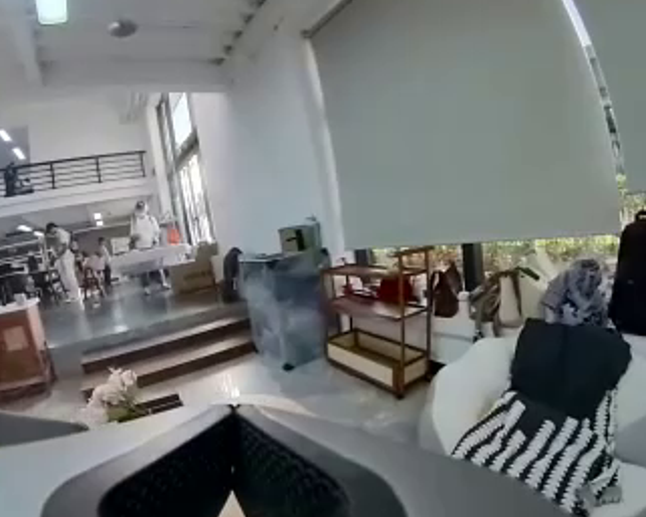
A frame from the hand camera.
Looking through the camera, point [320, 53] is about 216cm away.
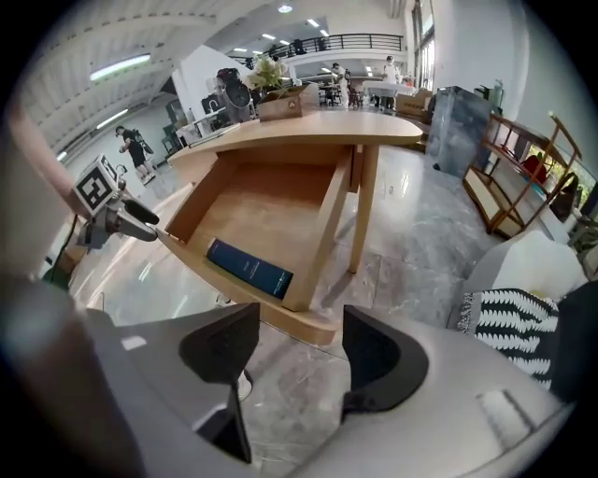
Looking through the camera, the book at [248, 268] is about 21cm away.
